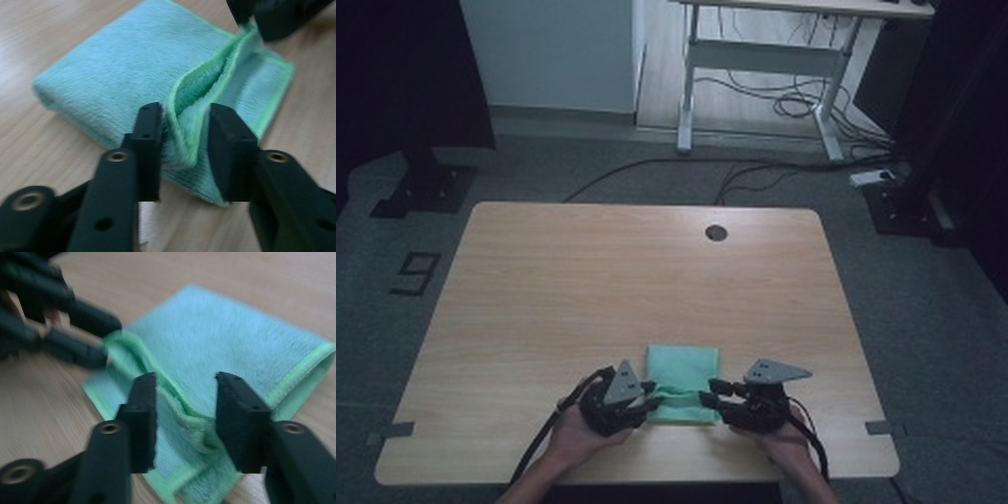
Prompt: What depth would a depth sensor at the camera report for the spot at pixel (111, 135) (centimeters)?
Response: 10.3

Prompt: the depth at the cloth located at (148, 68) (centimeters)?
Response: 12.5

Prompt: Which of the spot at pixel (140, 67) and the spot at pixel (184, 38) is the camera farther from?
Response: spot at pixel (184, 38)

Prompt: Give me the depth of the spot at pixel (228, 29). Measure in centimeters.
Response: 20.1

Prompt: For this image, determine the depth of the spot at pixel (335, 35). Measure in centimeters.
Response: 19.3

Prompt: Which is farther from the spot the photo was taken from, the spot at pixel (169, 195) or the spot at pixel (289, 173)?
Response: spot at pixel (169, 195)

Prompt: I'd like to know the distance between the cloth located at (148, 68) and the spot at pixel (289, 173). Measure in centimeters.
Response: 8.8

